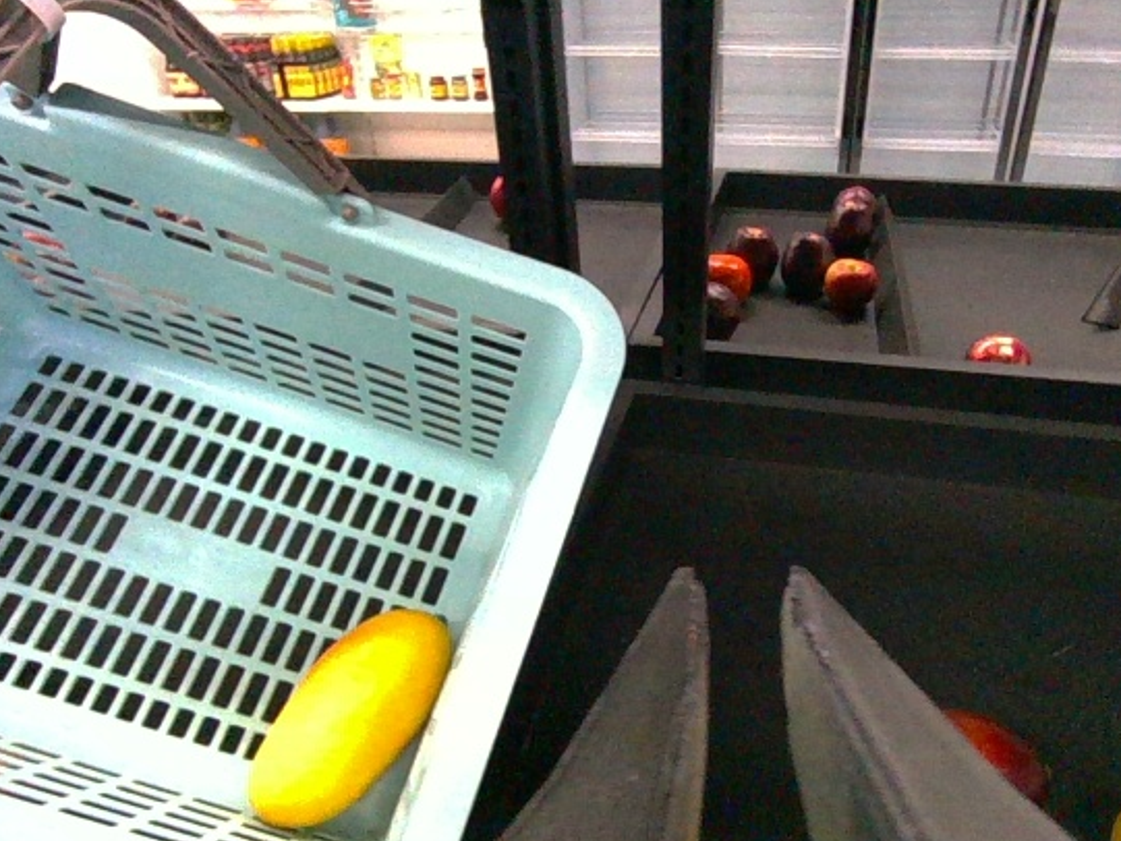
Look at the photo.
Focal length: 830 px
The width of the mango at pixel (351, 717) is 5.9 centimetres.
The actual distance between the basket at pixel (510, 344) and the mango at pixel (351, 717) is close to 18.7 centimetres.
